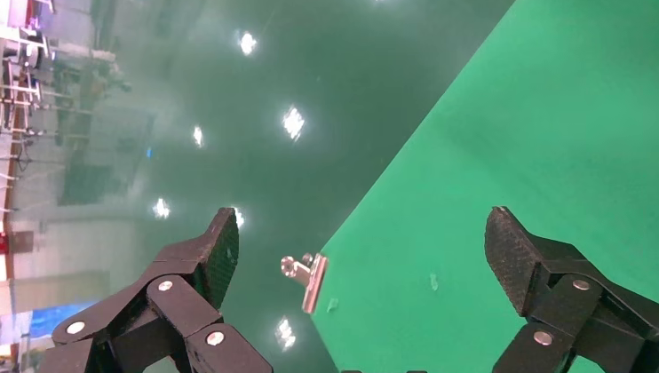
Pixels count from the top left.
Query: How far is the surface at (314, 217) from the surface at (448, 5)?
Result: 27.6 cm.
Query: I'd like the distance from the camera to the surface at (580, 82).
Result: 27.1 cm.
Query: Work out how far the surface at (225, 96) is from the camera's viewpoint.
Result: 71.1 cm.
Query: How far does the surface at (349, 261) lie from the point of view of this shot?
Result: 43.4 cm.
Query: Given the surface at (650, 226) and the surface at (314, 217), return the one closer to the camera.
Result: The surface at (650, 226).
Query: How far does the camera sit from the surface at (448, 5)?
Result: 35.4 cm.
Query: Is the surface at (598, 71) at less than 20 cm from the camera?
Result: No.
